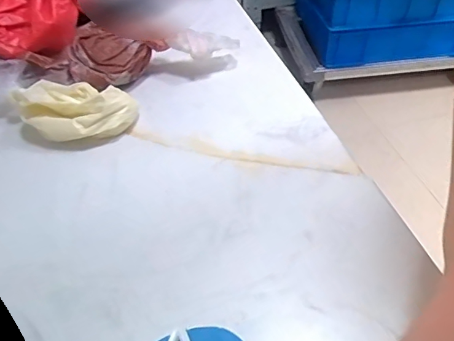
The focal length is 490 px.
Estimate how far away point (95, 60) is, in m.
0.406
